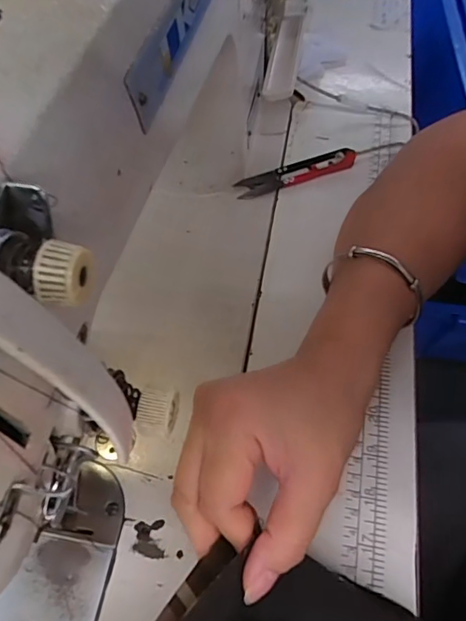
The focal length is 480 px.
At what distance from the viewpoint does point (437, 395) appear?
1148 millimetres

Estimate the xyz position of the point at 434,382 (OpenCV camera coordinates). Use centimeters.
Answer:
(47.6, 17.1, 113.9)

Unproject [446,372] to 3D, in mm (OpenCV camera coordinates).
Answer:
(497, 145, 1122)

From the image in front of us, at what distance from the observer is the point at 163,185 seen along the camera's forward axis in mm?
400

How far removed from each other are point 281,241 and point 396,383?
141mm

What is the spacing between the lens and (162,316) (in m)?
0.35

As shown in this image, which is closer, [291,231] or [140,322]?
[140,322]

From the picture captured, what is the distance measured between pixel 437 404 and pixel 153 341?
1.00 meters

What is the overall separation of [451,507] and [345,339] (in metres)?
0.26

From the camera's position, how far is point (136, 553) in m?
0.27

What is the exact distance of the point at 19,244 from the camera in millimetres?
113

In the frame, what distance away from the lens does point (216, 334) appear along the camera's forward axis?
0.34m

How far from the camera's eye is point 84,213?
15.1 centimetres

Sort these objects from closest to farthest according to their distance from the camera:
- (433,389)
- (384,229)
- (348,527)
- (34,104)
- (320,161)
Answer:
(34,104) → (348,527) → (384,229) → (320,161) → (433,389)

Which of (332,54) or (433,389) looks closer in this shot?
(332,54)

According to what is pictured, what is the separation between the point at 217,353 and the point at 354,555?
14.7 centimetres

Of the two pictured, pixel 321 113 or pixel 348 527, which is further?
pixel 321 113

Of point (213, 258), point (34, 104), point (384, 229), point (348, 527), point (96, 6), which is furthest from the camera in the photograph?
point (213, 258)

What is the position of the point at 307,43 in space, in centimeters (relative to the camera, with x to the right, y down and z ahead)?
(7.7, -27.8, 50.2)

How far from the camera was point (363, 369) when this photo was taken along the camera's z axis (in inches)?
10.08

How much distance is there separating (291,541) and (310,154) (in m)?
0.32

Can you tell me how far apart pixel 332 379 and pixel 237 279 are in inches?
5.60

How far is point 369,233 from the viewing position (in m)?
0.33
